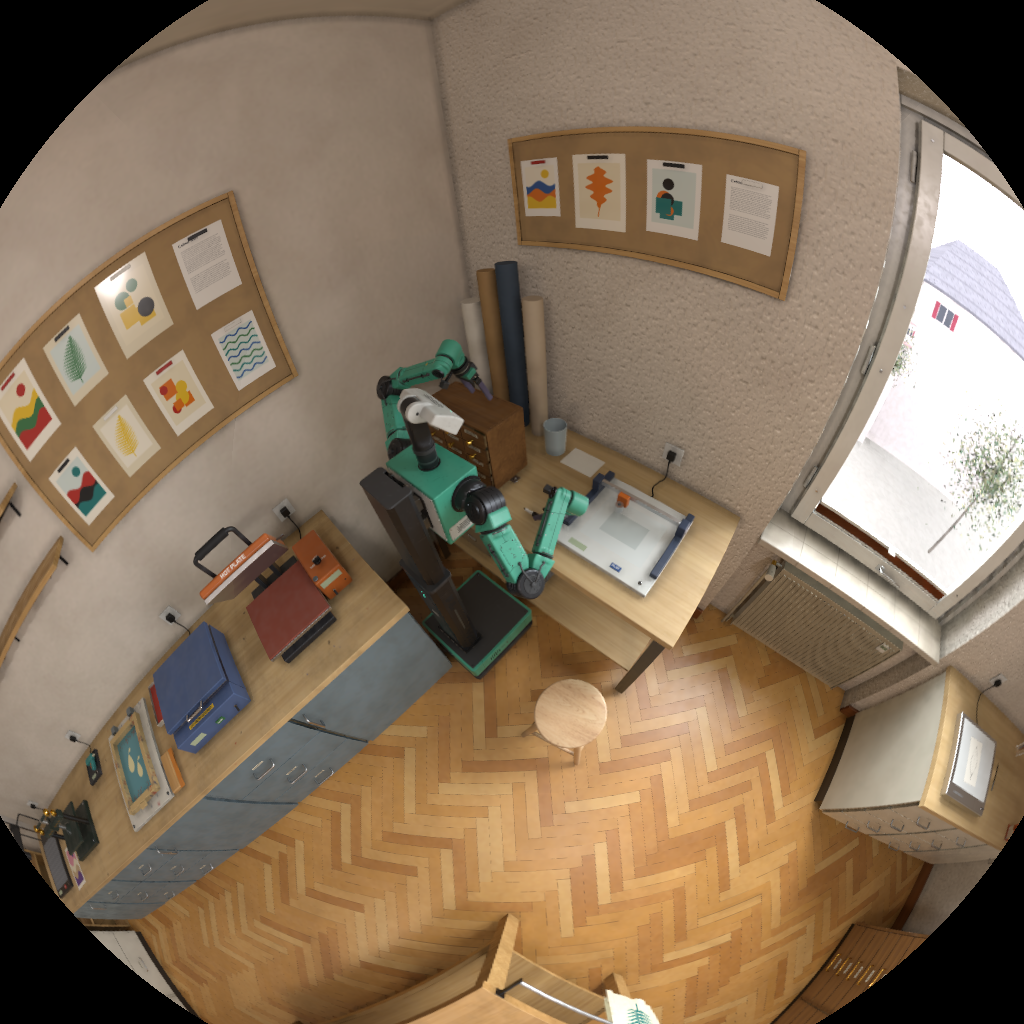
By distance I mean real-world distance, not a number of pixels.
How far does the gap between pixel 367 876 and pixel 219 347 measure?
243.4 centimetres

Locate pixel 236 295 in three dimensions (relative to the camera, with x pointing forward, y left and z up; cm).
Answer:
(77.4, 90.0, 70.7)

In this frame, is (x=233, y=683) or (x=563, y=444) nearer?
(x=233, y=683)

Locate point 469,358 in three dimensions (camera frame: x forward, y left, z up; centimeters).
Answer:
(175.1, 22.2, 80.2)

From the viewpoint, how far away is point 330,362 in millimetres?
1204

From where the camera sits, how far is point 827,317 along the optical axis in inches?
23.88

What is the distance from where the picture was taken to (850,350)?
0.60m

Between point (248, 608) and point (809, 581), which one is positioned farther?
point (809, 581)

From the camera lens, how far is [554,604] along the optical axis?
1773 millimetres

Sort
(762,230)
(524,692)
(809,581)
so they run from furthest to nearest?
1. (524,692)
2. (809,581)
3. (762,230)

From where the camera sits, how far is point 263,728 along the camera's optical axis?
34.14 inches

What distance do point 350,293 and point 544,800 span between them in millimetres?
2372

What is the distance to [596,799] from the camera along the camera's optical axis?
4.300 feet

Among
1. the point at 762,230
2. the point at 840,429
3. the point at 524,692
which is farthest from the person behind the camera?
the point at 524,692

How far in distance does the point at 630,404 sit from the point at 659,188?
0.84 metres

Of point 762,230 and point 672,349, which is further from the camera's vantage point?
point 672,349

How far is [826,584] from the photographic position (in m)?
1.05

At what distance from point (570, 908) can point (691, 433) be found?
7.301 feet

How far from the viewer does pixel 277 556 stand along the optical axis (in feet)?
3.52

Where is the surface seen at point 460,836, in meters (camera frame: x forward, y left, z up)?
(1.228, 0.250, -1.577)

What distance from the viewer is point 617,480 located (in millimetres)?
1425

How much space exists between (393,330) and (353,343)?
0.637ft

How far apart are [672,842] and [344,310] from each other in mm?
2774
